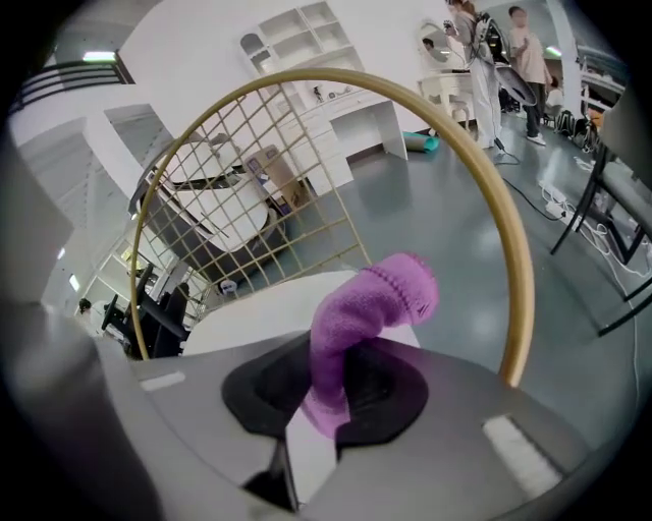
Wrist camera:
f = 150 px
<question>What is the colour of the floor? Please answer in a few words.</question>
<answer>Greyish green</answer>
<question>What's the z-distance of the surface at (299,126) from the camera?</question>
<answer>~102.8 centimeters.</answer>
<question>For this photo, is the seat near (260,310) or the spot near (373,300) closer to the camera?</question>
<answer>The spot near (373,300).</answer>
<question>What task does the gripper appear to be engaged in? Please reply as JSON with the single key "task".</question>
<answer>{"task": "handling a purple knitted item that resembles a sock"}</answer>
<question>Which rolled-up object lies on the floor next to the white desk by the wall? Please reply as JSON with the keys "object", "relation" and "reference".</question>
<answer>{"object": "green roll", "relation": "next to", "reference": "white desk"}</answer>
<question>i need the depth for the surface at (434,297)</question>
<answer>~8.2 centimeters.</answer>
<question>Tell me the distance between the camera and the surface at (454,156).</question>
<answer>~101.6 centimeters.</answer>
